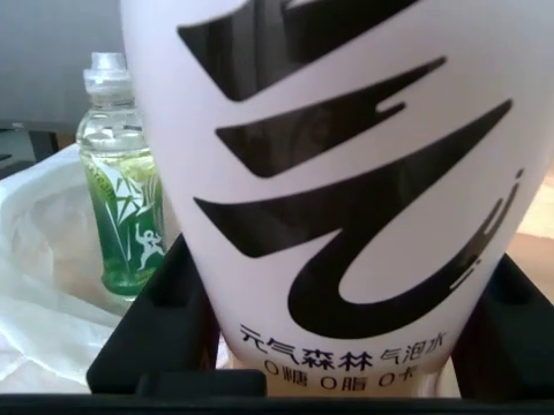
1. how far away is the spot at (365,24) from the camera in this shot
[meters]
Approximately 0.041 m
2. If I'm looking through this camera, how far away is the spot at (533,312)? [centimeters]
Approximately 7.6 cm
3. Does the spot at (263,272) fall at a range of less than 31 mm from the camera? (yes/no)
No
